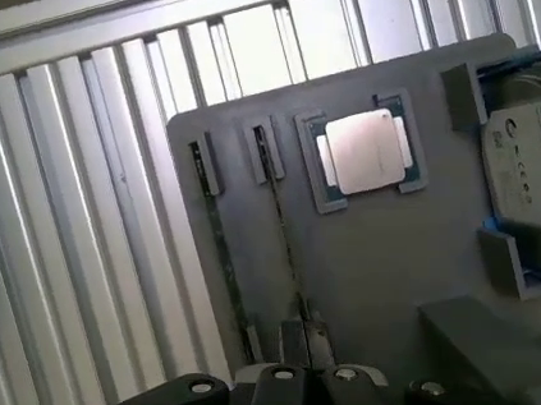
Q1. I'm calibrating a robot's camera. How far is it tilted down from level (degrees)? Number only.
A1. 85

